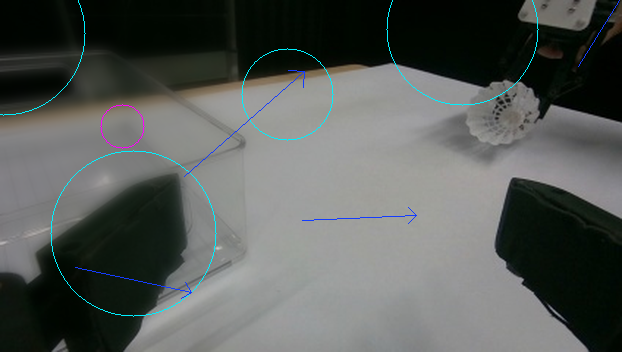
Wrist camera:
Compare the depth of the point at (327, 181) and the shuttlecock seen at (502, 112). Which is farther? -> The shuttlecock seen at (502, 112).
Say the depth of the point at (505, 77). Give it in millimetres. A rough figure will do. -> 364 millimeters.
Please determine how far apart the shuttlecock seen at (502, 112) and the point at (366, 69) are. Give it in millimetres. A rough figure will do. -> 351 millimeters.
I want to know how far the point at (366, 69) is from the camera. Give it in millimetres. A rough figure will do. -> 642 millimeters.
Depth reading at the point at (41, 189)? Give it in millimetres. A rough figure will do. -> 243 millimeters.
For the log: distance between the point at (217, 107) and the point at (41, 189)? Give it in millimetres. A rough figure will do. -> 212 millimeters.
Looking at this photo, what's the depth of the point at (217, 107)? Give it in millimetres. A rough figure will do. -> 409 millimeters.
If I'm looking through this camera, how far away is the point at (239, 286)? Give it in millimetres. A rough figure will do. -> 182 millimeters.
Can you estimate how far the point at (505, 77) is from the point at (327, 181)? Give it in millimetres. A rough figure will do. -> 253 millimeters.
